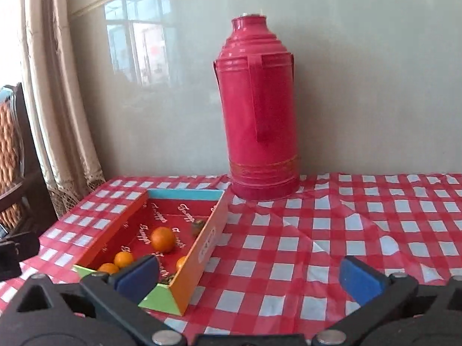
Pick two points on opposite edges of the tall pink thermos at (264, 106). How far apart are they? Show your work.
Actual size ~ 13.5 cm
Endpoints: (222, 109), (294, 105)
Size in pixels = sqrt((294 - 222)**2 + (109 - 105)**2) = 72 px
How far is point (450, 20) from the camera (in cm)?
40.2
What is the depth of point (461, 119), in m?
0.496
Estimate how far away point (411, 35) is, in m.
0.452
